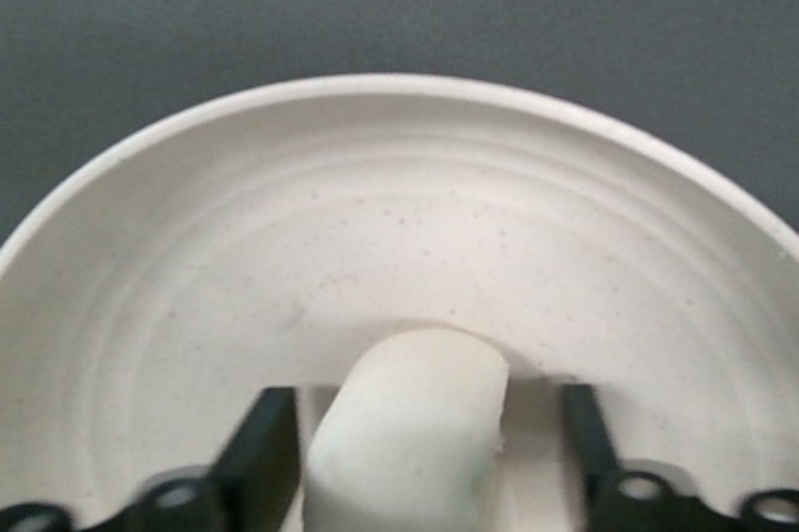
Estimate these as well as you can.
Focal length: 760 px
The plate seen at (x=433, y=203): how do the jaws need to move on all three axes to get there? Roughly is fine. 0 cm right, then 6 cm up, then 1 cm back
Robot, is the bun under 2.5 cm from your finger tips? No
